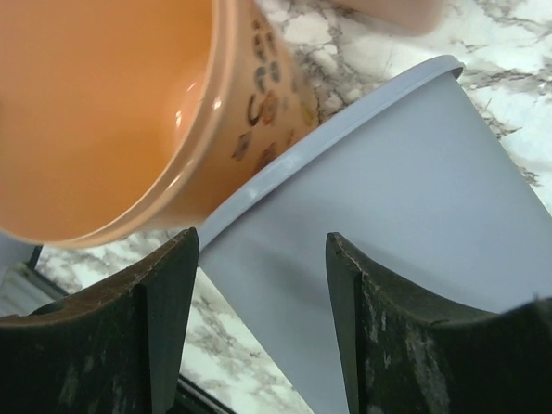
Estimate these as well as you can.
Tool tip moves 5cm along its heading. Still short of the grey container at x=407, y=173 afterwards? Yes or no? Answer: No
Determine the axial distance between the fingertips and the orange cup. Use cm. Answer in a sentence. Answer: Along the tool axis, the orange cup sits beyond the tool tip by 21.8cm.
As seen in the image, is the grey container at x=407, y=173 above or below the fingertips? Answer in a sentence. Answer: In the image, the grey container at x=407, y=173 is above the fingertips.
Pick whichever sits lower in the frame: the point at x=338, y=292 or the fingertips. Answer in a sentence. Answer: In the frame, the point at x=338, y=292 appears lower than the fingertips.
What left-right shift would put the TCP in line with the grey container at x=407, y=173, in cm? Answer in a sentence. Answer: The horizontal offset in the image from the tool tip to the grey container at x=407, y=173 is 6.0cm to the right.
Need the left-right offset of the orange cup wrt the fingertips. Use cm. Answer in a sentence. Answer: The off-center distance of the orange cup from the gripper centerline is 14.0cm to the left.
